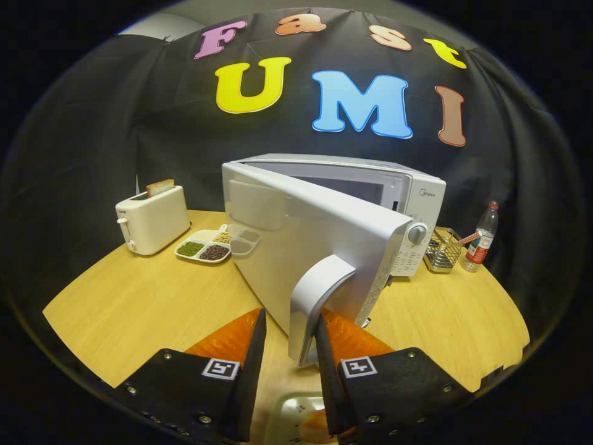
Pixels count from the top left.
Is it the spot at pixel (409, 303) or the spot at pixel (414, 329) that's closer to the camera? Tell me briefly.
It looks like the spot at pixel (414, 329) is nearer.
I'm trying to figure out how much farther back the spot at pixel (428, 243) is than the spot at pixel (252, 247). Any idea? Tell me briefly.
Estimated 6.6 centimetres.
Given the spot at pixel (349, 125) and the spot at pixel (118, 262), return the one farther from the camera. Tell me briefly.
The spot at pixel (349, 125), I'd say.
